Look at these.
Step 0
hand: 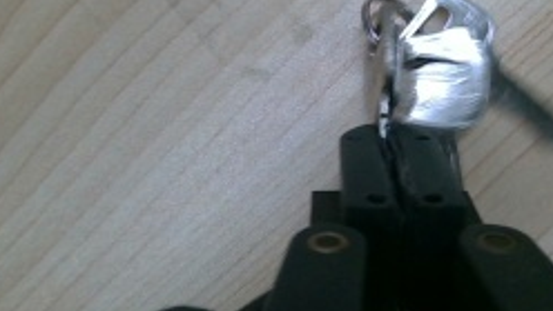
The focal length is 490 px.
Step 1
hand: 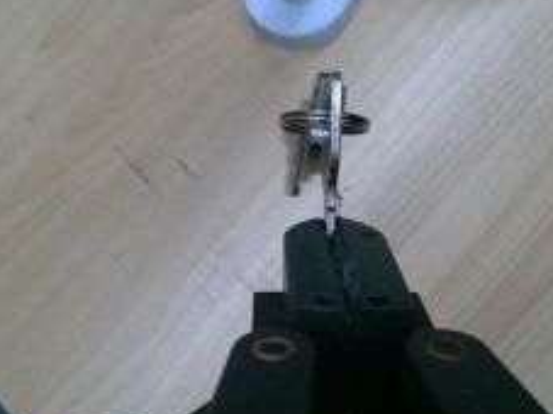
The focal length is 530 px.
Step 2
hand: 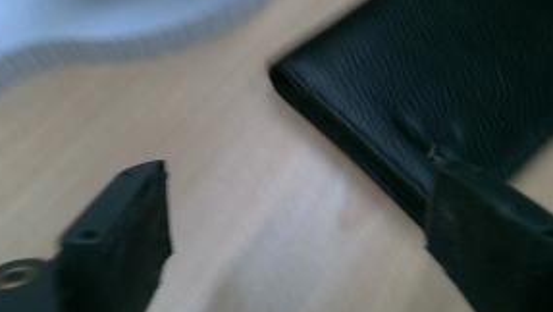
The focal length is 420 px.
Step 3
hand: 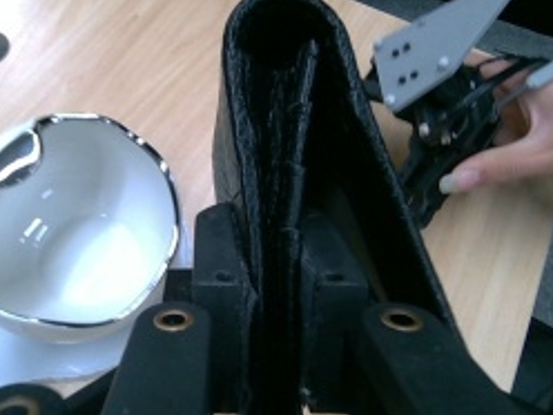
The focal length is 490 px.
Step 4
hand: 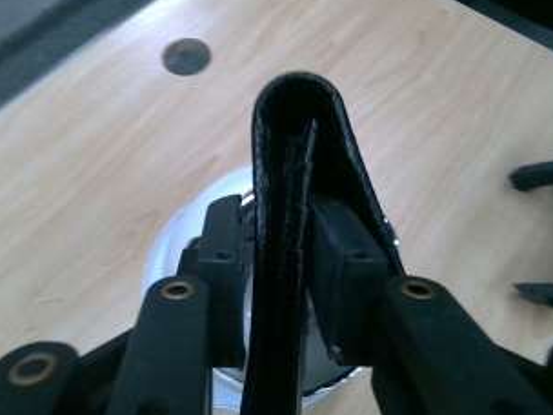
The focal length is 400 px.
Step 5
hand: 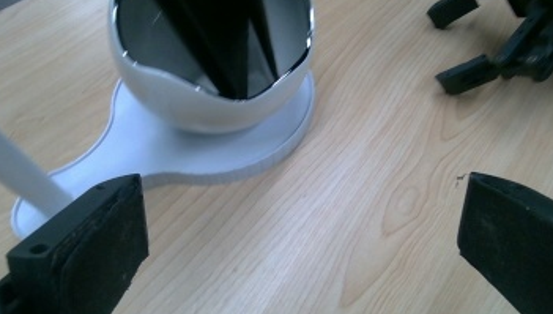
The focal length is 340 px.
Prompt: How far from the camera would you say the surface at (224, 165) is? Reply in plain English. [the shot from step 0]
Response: Its depth is about 12.9 cm.

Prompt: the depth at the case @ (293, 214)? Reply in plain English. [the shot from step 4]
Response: Around 9.1 cm.

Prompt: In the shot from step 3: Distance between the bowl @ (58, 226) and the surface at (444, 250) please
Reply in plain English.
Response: ~28.9 cm

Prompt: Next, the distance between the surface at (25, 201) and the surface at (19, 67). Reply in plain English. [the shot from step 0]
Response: It's about 3.6 cm.

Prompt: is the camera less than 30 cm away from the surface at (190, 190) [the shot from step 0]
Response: Yes

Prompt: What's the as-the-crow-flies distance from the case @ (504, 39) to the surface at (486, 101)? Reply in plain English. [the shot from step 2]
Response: Around 3.2 cm.

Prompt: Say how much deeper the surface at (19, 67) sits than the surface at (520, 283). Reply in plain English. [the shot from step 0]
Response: by 7.6 cm

